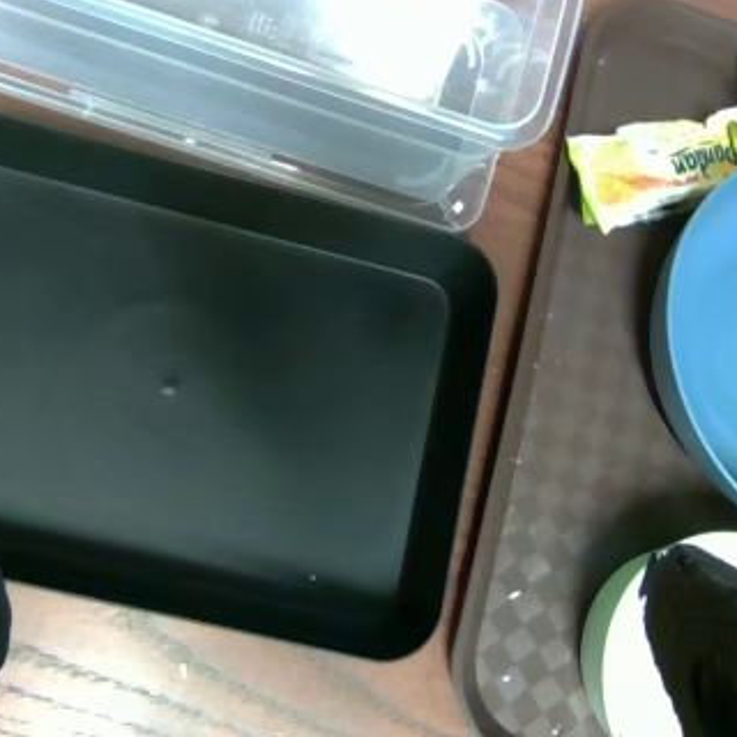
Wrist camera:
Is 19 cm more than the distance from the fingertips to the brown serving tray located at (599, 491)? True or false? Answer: false
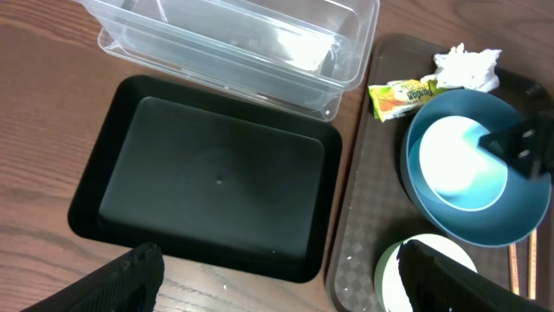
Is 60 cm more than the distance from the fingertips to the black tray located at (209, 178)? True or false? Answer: true
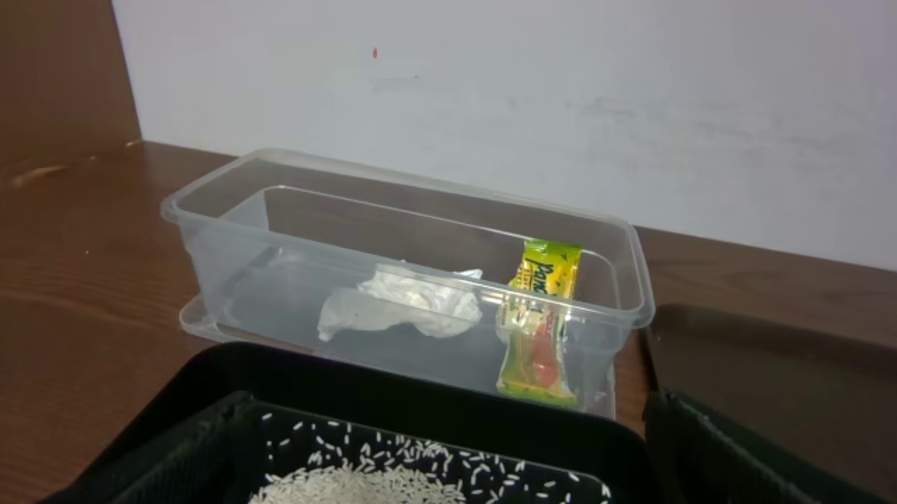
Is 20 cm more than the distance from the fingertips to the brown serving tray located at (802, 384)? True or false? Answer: false
